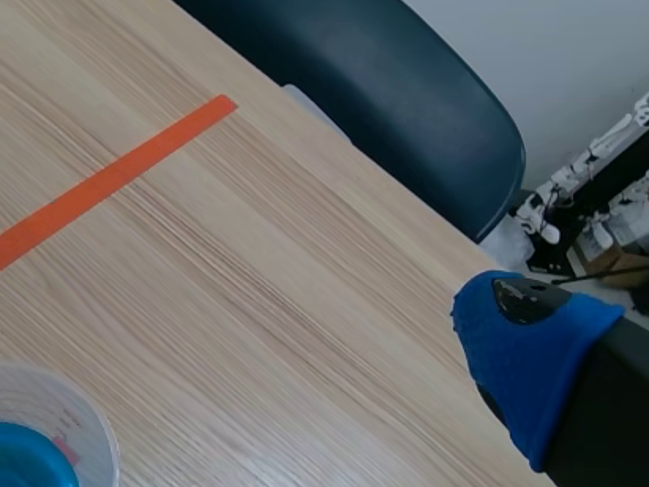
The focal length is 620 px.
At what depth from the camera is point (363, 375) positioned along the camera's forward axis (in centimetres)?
44.2

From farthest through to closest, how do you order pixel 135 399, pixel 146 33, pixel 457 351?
pixel 146 33 > pixel 457 351 > pixel 135 399

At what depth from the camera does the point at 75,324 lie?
1.179 ft

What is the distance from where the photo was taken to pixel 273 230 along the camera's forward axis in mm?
482

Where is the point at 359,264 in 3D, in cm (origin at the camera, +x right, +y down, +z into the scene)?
(2.7, 1.8, 50.4)

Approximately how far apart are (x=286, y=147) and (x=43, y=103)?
0.202m

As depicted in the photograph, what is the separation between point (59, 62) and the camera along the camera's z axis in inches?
18.79

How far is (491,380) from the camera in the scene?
10.8 centimetres

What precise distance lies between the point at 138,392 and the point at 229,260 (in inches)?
4.92

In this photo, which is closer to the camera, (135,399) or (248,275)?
(135,399)

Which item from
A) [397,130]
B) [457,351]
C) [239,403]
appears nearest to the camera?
[239,403]

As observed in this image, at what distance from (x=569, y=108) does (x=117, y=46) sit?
4.558 ft

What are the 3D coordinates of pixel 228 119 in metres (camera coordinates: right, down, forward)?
(-0.083, -0.106, 0.532)

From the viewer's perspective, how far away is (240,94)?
55.9 cm

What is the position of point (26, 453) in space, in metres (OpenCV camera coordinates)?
(-0.143, 0.100, 0.278)

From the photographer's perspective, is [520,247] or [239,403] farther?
[520,247]

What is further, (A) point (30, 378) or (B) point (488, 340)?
(A) point (30, 378)

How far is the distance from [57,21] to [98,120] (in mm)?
112

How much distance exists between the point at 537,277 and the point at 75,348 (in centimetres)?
183.0

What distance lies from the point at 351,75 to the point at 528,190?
55.30 inches

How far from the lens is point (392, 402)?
17.32 inches

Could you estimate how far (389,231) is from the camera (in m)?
0.545

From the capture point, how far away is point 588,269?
2069 millimetres
